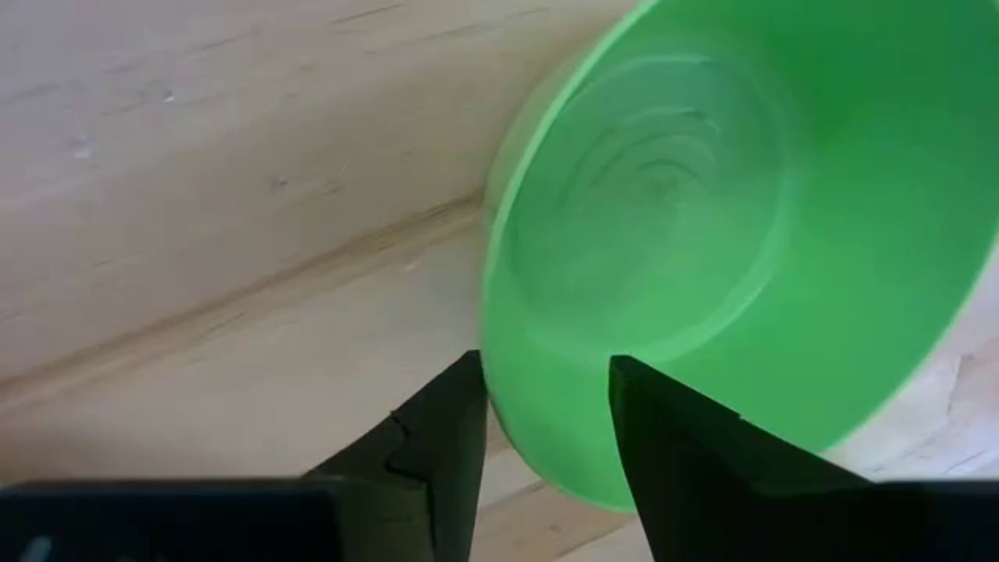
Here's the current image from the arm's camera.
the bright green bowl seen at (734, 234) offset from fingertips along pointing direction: 4.5 cm
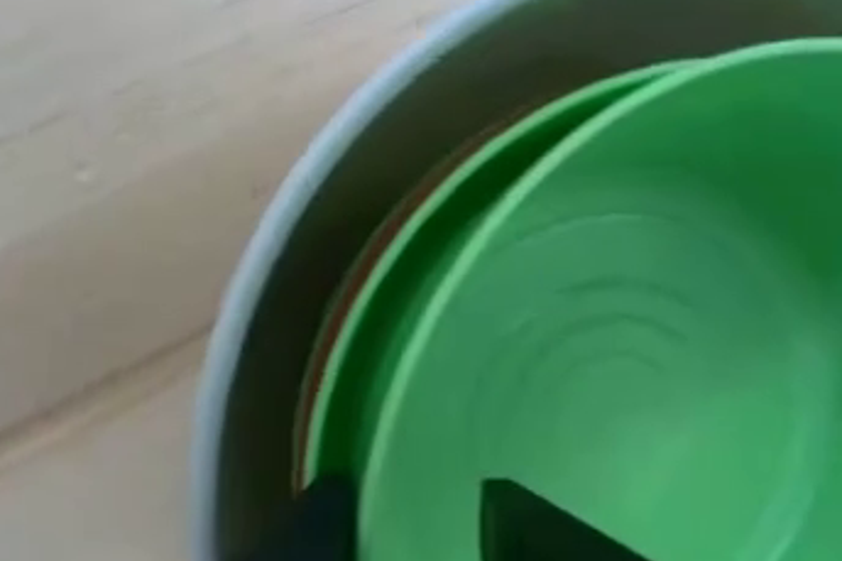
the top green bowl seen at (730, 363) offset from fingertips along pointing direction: 5.3 cm
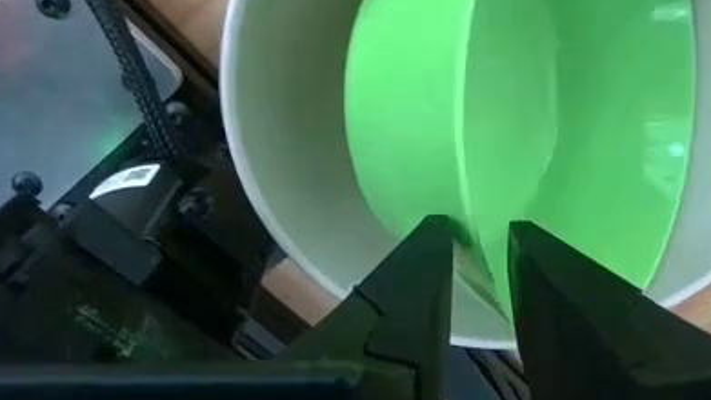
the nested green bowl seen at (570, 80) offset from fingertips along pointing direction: 8.9 cm
